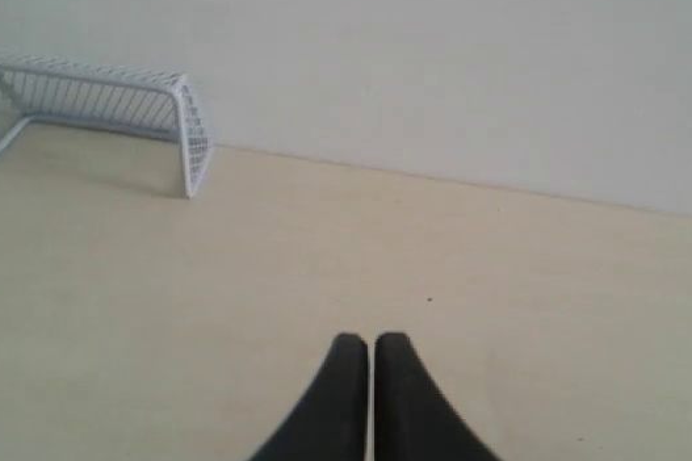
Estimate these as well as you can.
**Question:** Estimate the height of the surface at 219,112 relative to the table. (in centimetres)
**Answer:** 4.4

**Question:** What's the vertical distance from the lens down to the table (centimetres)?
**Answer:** 42.3

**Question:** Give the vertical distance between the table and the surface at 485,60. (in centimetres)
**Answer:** 15.0

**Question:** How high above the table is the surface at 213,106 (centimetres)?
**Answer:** 5.1

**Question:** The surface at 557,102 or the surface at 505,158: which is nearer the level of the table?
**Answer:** surface at 505,158

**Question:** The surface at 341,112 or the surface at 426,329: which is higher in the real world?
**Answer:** surface at 341,112

